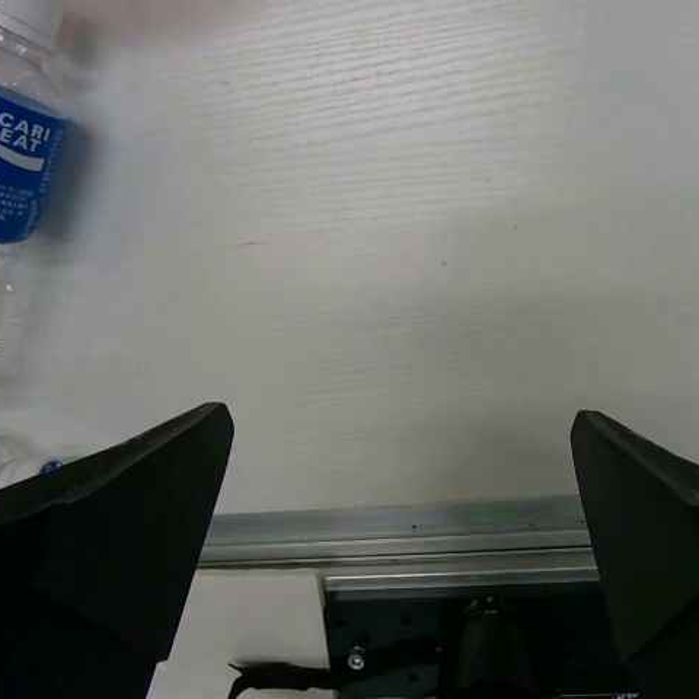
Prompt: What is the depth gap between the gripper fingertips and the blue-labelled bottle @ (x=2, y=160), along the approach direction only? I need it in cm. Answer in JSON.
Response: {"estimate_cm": 15.2}

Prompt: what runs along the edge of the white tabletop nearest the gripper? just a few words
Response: a silver metal rail

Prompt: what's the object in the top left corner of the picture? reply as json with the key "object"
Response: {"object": "plastic bottle"}

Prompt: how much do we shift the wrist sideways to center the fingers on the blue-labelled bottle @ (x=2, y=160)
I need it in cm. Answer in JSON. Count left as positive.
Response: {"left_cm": 18.9}

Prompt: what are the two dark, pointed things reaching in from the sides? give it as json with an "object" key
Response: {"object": "gripper fingers"}

